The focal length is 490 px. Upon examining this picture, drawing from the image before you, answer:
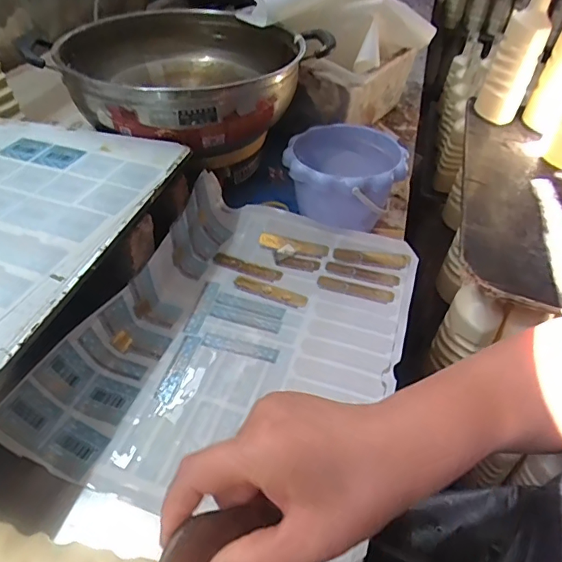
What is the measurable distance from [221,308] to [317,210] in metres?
0.192

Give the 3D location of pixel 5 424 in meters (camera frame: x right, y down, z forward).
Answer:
(-0.234, 0.122, 0.417)

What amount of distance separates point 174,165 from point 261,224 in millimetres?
157

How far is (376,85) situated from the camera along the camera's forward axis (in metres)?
0.813

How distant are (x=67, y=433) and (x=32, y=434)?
0.028m

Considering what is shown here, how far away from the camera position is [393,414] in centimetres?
26.2

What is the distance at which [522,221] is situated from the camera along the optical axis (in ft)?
2.312

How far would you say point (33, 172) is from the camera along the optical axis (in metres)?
0.532

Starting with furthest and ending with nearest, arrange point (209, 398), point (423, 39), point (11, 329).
1. point (423, 39)
2. point (209, 398)
3. point (11, 329)

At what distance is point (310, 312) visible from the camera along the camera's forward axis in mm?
568

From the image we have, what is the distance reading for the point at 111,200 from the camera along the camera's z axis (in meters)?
0.490

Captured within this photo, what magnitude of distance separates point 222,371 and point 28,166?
0.317m

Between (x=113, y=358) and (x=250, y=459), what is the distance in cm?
32.0

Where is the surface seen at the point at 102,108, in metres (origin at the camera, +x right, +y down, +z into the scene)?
(-0.213, -0.206, 0.576)

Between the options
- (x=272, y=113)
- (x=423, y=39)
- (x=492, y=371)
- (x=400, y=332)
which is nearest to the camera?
(x=492, y=371)

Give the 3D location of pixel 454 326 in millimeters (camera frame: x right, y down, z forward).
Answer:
(255, 67, 717)

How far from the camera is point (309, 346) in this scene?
0.530 metres

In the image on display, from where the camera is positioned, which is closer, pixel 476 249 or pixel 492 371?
pixel 492 371

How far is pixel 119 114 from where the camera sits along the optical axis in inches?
22.48

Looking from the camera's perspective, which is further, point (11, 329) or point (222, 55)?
point (222, 55)

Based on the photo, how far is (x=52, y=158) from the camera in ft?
1.823

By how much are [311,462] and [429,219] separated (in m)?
1.197

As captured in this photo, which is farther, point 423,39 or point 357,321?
point 423,39
